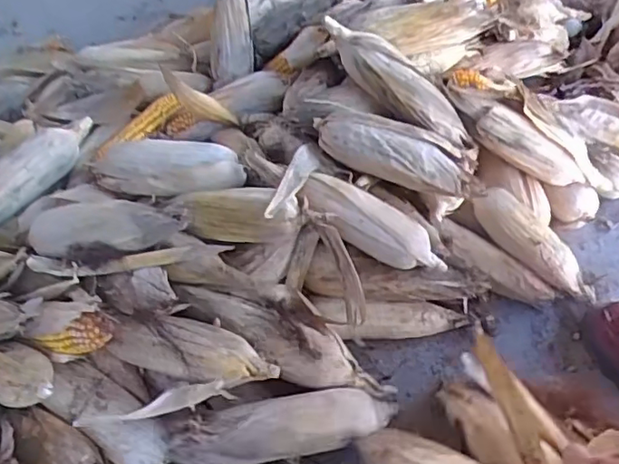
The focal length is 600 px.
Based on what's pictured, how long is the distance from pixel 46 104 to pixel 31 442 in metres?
0.50

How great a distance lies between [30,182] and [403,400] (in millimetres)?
521

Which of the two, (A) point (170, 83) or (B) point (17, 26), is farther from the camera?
(B) point (17, 26)

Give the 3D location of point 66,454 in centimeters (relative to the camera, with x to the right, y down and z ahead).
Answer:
(-23.3, 21.3, 57.9)

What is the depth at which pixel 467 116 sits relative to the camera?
0.79 m

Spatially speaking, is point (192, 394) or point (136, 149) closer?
point (192, 394)

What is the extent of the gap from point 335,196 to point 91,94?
42.7cm

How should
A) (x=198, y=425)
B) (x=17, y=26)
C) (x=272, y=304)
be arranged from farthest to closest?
(x=17, y=26)
(x=272, y=304)
(x=198, y=425)

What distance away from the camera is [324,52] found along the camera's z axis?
2.648 ft

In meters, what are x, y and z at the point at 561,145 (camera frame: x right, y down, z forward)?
(0.329, -0.113, 0.788)

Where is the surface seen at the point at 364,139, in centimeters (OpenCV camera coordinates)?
(6.6, -11.1, 72.4)

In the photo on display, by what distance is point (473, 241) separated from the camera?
2.519 feet

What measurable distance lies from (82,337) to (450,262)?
16.49 inches

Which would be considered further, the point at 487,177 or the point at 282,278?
the point at 487,177

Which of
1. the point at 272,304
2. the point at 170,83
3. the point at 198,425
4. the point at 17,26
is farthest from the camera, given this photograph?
the point at 17,26

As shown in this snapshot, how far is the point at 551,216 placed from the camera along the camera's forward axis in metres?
0.82

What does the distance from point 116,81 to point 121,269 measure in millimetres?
348

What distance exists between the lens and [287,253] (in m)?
0.70

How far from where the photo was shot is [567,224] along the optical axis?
83.1 cm

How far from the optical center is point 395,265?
0.71m

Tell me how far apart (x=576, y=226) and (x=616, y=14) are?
49.1cm

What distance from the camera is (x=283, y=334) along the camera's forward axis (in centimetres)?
63.9

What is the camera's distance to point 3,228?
0.74 m
